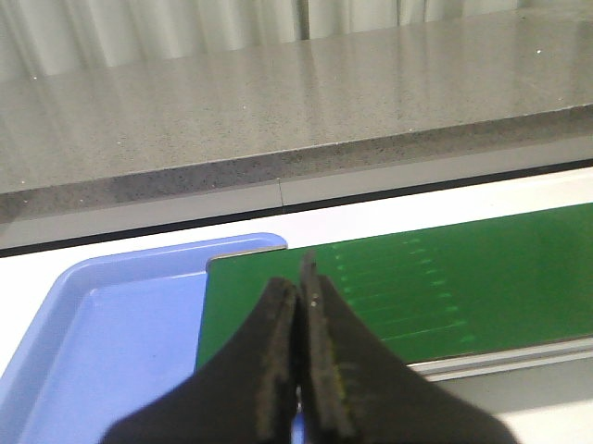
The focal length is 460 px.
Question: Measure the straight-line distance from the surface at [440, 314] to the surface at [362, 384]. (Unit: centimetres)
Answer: Approximately 30.4 centimetres.

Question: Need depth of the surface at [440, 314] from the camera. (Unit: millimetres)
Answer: Estimated at 346 millimetres.

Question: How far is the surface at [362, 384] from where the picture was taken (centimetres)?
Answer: The surface at [362, 384] sits about 6.5 centimetres away.

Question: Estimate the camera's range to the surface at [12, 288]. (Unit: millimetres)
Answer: That's 547 millimetres.

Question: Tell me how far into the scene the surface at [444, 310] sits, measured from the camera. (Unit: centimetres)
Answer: Looks like 34.9 centimetres.

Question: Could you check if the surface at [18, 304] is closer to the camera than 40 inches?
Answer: yes

